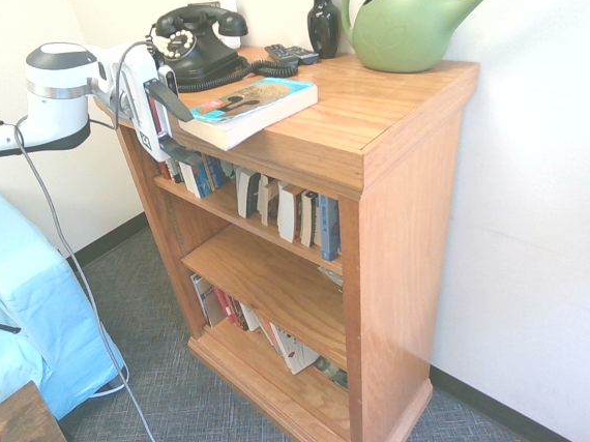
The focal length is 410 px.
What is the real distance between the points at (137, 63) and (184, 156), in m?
0.15
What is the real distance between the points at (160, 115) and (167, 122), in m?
0.02
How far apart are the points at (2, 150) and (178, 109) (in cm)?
29.4
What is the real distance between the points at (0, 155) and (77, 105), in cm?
14.3
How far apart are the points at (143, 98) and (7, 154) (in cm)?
23.7
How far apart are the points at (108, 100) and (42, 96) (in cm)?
10.1
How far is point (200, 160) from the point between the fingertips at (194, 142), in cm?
4.1
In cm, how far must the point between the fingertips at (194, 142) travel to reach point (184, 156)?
4.7
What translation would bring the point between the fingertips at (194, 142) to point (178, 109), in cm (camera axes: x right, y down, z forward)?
-1.8, -4.4, -2.8
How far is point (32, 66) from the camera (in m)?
0.64
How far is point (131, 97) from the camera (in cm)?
66.5
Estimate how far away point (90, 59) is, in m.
0.68
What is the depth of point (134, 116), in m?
0.70
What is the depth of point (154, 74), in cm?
61.8
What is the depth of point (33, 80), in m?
0.65
